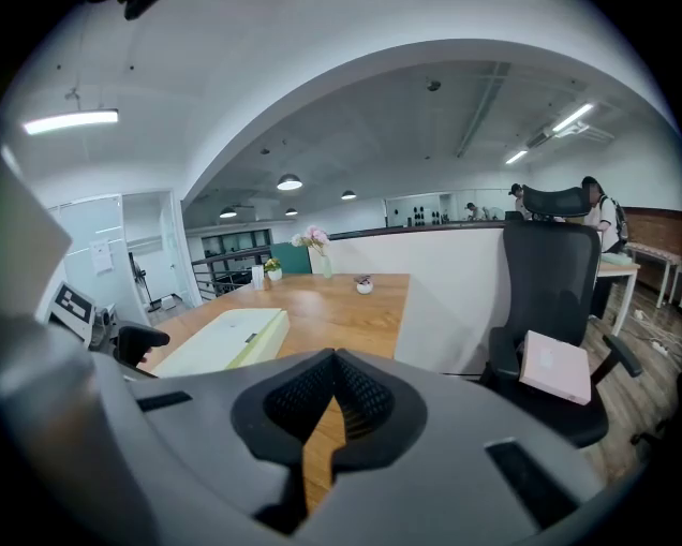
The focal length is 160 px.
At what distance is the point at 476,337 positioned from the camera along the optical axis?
70.2cm

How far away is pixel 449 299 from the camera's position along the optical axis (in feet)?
2.36

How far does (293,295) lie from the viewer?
0.71 meters

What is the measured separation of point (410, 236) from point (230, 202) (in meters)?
5.98

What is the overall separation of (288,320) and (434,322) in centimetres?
74.0

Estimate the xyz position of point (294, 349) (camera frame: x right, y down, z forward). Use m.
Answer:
(-0.112, 0.185, 0.364)

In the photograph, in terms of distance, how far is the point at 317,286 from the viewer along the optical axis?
2.558ft

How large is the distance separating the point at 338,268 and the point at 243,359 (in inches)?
28.76

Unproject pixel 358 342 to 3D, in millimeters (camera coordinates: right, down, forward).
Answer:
(42, 164, 363)

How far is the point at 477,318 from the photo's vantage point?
0.68 meters

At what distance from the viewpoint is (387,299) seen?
549mm

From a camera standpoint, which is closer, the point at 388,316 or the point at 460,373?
the point at 388,316

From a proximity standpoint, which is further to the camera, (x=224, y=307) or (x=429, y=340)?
(x=429, y=340)

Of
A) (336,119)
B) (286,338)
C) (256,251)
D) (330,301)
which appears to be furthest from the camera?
(336,119)

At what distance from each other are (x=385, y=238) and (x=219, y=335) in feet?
2.44

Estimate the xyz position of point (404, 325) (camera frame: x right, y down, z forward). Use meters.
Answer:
(0.363, 0.300, 0.867)

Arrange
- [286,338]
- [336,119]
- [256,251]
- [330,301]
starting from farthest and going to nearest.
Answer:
[336,119] > [256,251] > [330,301] > [286,338]

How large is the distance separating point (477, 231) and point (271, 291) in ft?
3.37

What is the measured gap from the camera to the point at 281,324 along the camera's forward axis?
39.7cm

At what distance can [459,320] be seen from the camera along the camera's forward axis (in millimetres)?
724

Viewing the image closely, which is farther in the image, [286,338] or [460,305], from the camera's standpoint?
[460,305]

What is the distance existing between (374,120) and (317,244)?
3.57 meters

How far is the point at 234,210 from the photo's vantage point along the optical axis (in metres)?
4.22
